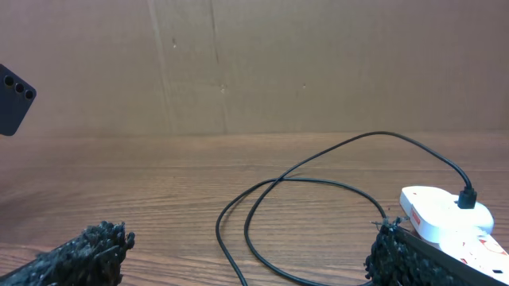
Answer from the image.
(1) Right or left: which way to slide the gripper toward the white adapter? Format: JSON
Solution: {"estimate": "right"}
(2) Estimate how much forward motion is left before the fingertips draw level with the white adapter. [meters] Format: JSON
Solution: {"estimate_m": 0.133}
